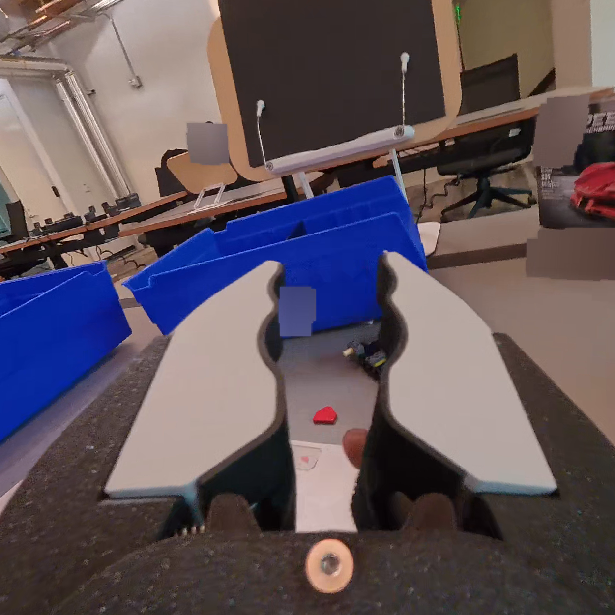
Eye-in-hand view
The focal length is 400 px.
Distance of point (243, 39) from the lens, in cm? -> 55.1 centimeters
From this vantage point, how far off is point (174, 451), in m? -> 0.070 meters
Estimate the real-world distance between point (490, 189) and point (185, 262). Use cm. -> 265.7 centimeters
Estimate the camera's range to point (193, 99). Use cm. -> 498.8 centimeters
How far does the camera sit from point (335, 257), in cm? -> 35.6 centimeters
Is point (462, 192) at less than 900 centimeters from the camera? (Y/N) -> Y
